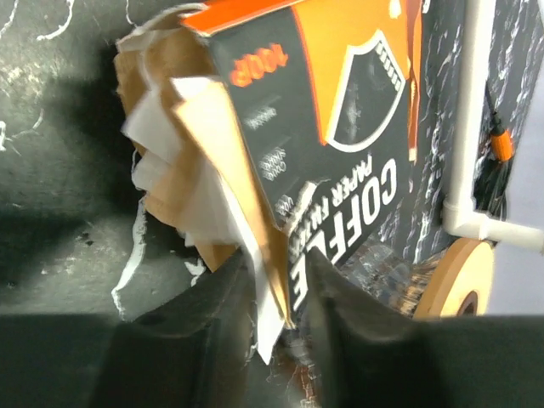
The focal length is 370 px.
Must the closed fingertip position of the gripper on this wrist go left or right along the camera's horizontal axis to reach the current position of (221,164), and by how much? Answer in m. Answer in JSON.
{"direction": "left", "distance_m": 0.018}

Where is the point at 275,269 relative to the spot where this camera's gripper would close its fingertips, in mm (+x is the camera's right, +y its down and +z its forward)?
(-1, 7, 0)

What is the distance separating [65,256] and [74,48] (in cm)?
7.9

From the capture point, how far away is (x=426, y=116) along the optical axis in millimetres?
362

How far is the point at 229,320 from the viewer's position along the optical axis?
0.278 ft

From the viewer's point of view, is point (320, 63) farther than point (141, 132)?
Yes

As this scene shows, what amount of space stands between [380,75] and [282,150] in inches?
3.18

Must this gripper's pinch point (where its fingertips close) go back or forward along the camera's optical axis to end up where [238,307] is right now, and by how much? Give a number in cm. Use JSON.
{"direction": "back", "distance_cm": 5.2}

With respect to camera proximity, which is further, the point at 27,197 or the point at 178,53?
the point at 27,197

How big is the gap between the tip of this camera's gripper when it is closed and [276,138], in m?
0.046

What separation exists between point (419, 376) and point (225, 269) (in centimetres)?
8.4

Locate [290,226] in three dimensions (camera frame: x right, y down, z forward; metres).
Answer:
(0.007, 0.009, 0.147)

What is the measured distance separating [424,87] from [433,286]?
230 millimetres

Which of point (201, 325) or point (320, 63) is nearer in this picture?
point (201, 325)

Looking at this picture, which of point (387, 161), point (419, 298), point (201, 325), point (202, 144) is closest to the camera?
point (201, 325)

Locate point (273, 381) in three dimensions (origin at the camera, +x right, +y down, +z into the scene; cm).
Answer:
(0.1, 13.3, 27.3)

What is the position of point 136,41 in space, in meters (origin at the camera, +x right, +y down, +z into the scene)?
(-0.046, -0.056, 0.127)

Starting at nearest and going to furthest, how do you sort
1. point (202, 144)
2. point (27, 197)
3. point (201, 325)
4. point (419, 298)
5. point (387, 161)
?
1. point (201, 325)
2. point (202, 144)
3. point (27, 197)
4. point (419, 298)
5. point (387, 161)

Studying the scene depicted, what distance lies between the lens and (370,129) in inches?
7.36

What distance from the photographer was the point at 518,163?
0.734 m

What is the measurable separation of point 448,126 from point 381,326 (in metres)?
0.404

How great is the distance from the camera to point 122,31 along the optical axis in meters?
0.145

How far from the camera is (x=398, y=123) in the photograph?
8.30 inches

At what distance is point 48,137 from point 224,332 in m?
0.105

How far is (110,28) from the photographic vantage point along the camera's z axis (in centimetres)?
14.2

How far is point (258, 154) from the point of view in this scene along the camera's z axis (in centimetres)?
12.5

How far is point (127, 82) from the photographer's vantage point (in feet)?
0.448
